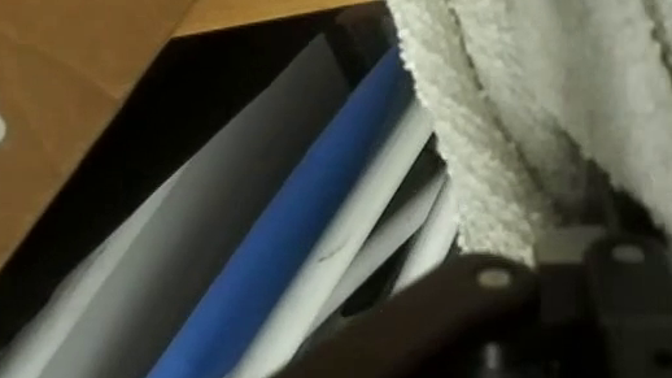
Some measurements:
nearer to lens (the spot at (87, 3) / the spot at (589, 148)): the spot at (589, 148)
depth reading for the spot at (611, 156): 14.1 cm
the spot at (588, 164) depth estimate: 15.1 cm
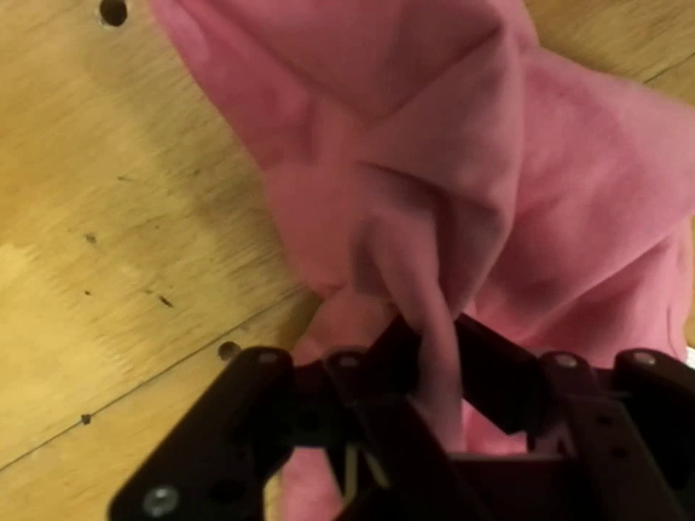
nearer to lens (the spot at (583, 259) / the spot at (318, 391)): the spot at (318, 391)
depth reading for the spot at (85, 441): 23.2 cm
the spot at (675, 289) depth estimate: 19.9 cm
